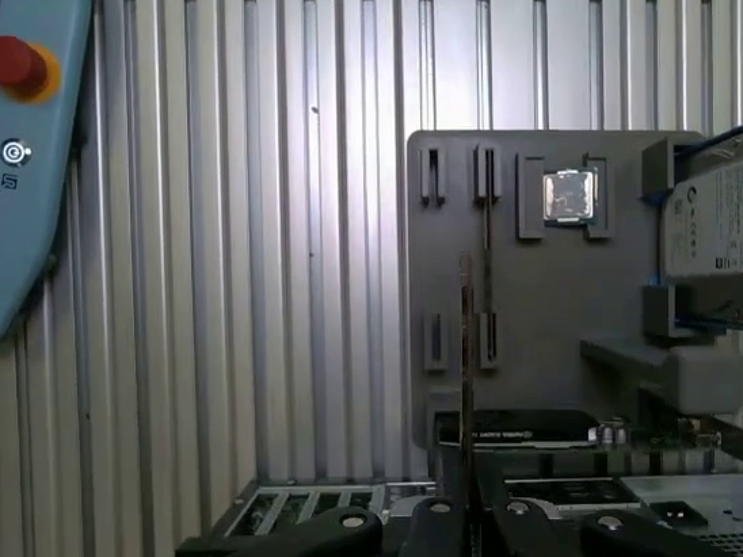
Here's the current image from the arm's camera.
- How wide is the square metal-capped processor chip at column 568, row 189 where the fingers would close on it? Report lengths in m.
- about 0.033 m
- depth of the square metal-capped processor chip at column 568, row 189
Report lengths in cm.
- about 35.2 cm
